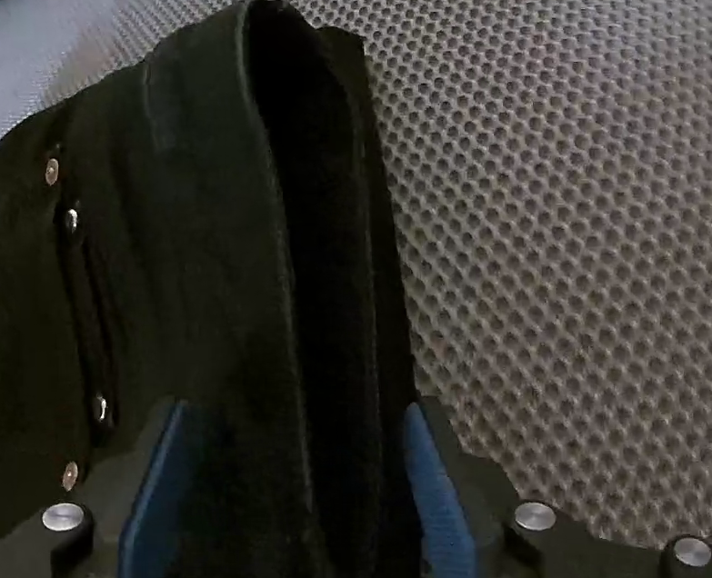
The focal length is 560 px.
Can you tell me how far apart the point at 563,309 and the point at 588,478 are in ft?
0.151

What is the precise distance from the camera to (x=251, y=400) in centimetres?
13.1

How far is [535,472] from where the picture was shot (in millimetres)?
137

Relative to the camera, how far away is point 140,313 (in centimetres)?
15.2

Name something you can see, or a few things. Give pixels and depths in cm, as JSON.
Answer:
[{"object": "pants", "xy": [207, 285], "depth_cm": 13.8}]

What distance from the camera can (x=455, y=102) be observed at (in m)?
0.177

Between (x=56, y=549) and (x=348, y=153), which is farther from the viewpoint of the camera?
(x=348, y=153)

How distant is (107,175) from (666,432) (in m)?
0.175

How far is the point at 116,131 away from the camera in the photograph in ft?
0.507

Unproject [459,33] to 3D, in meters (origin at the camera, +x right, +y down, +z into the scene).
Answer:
(0.039, -0.092, 0.186)

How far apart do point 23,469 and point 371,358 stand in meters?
0.143

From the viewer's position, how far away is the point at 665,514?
121 millimetres

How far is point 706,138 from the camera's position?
140mm

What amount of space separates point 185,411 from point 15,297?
0.119 meters

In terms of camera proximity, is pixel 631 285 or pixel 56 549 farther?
pixel 631 285

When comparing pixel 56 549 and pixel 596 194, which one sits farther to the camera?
pixel 596 194

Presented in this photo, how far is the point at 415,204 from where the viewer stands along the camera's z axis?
0.572 feet

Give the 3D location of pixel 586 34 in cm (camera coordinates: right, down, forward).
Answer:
(8.0, -8.4, 16.5)
